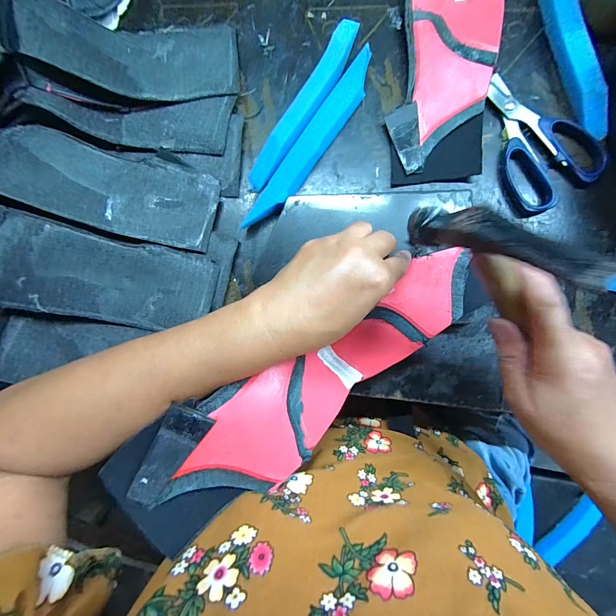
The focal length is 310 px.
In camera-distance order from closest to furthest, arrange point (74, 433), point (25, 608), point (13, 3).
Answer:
point (25, 608) → point (74, 433) → point (13, 3)

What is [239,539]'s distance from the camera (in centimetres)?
18.3

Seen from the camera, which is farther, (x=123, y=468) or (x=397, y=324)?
(x=397, y=324)

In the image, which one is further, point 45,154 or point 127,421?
point 45,154

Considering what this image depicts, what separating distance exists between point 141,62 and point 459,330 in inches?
17.01

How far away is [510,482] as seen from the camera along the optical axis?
39.8 cm

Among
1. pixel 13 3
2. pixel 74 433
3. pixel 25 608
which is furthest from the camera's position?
pixel 13 3

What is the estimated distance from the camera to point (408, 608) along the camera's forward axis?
0.163 metres

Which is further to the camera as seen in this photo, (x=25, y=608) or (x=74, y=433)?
(x=74, y=433)

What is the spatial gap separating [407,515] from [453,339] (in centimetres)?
17.2

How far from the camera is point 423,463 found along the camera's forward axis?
28.9 cm

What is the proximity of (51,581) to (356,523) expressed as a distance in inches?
6.73

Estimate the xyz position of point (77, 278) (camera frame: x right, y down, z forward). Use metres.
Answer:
(-0.232, -0.029, 0.312)

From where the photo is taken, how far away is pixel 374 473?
0.270 metres

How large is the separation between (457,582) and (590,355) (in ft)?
0.517

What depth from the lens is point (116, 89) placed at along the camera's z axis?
30.5 cm

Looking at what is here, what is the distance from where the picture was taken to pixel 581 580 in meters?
0.488

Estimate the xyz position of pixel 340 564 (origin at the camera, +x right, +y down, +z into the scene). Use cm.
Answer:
(1.9, 15.2, 18.2)

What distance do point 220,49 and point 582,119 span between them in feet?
1.256

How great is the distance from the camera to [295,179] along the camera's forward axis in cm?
32.1

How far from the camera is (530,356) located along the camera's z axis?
0.683ft

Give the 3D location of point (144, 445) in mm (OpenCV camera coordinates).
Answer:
(-113, 95, 213)

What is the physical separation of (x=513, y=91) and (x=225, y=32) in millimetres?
313
